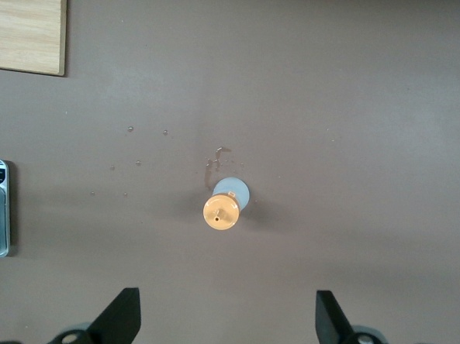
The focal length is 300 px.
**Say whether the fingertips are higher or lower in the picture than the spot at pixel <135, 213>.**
lower

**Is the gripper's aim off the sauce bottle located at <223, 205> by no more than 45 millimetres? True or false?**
true

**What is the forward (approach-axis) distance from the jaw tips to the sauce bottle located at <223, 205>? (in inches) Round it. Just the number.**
11

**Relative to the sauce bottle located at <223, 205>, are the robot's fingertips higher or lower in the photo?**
lower

